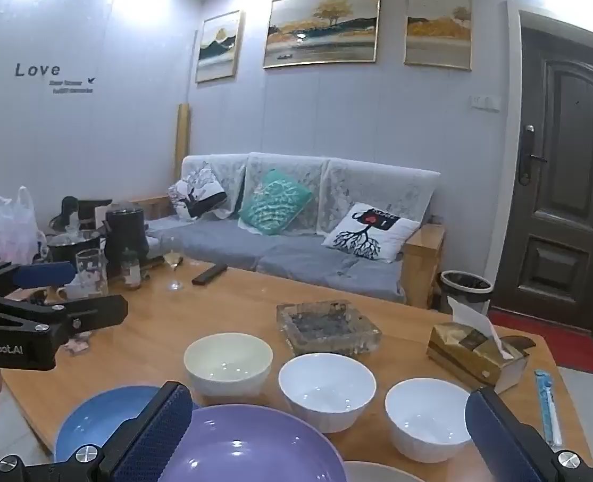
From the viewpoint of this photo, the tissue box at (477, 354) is 1.4 feet away.
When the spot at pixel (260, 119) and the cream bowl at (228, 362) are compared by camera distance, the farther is the spot at pixel (260, 119).
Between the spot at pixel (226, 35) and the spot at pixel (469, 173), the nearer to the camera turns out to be the spot at pixel (469, 173).
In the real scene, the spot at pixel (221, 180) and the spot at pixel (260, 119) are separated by 1.7 feet, point to point.
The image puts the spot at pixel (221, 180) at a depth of 7.4 feet.
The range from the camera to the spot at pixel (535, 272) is 5.6 feet.
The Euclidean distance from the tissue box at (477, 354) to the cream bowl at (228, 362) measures 1.2 feet.
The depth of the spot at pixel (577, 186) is 4.9 feet.
